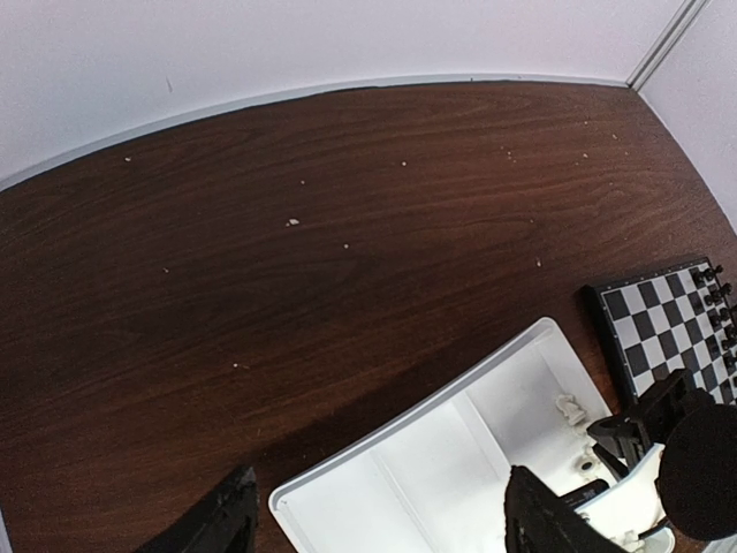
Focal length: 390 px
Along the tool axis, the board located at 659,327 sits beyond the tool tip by 25.0 cm.
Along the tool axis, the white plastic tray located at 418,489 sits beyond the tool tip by 12.4 cm.
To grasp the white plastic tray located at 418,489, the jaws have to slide right.
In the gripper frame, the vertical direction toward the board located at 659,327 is down.
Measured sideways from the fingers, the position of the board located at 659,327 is 31.6 cm right.
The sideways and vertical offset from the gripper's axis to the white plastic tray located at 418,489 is 2.9 cm right and 17.1 cm down.
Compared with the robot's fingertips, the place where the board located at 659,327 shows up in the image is higher.
